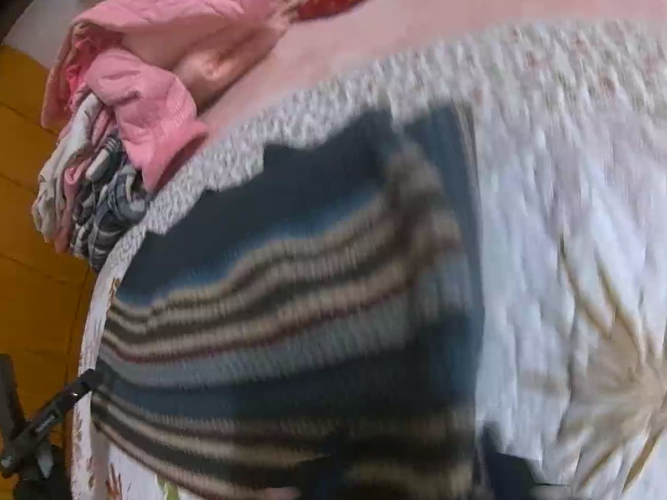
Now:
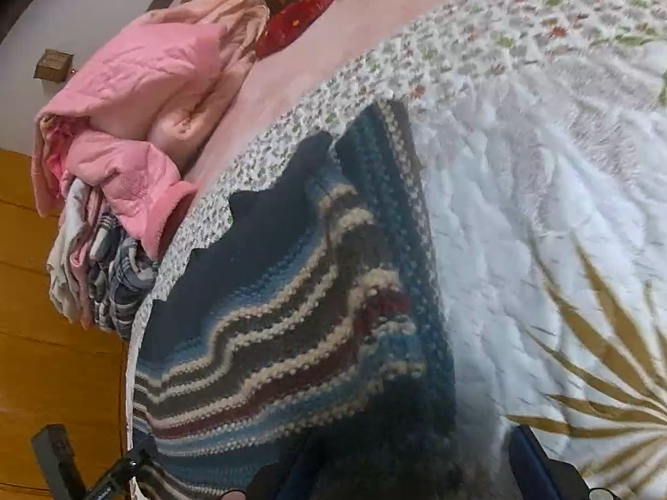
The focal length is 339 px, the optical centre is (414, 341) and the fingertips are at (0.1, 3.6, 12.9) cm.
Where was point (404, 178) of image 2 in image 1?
[468, 169]
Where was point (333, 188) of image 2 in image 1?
[407, 159]
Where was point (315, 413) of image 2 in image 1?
[343, 355]
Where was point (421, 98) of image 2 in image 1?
[479, 106]
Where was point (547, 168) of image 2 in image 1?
[583, 194]
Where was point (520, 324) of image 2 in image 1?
[541, 306]
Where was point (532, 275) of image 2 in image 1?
[558, 270]
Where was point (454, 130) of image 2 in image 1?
[506, 142]
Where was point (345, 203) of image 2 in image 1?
[418, 174]
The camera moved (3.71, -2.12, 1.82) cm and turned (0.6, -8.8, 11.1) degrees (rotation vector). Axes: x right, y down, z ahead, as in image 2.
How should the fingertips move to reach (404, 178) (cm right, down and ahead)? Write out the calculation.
Same point in image 1: (468, 169)
Lens distortion: significant, but it mostly cancels in the depth
Without the rotation = (468, 169) rotated by (-0.6, 8.8, -11.1) degrees = (487, 156)
Disparity in x = 487 - 404 = 83 px
Pixels from centre = 487 - 414 = 73 px
Depth = (focal length * move right - pixels from centre * move ahead) / disparity = (339 * 3.71 - 73 * 1.82) / 83 = (1257.69 - 132.86) / 83 = 1124.83 / 83 = 13.6 cm
Right of the camera ~ -0.4 cm
Down from the camera ~ -7.1 cm
From the fingertips = (right, down, depth) - fingertips = (-0.4, -7.1, 13.6) - (0.1, 3.6, 12.9) = (-0.5, -10.7, 0.7) cm
Between the fingers? no
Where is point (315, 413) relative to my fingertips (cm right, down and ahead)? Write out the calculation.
Same point in image 1: (343, 355)
Lens distortion: small
Without the rotation = (343, 355) rotated by (-0.6, 8.8, -11.1) degrees = (400, 366)
Disparity in x = 400 - 315 = 85 px
Pixels from centre = 400 - 414 = -14 px
Depth = (focal length * move right - pixels from centre * move ahead) / disparity = (339 * 3.71 - (-14) * 1.82) / 85 = (1257.69 - (-25.48)) / 85 = 1283.17 / 85 = 15.1 cm
Right of the camera ~ -4.7 cm
Down from the camera ~ 3.4 cm
From the fingertips = (right, down, depth) - fingertips = (-4.7, 3.4, 15.1) - (0.1, 3.6, 12.9) = (-4.8, -0.2, 2.2) cm
Between the fingers? no
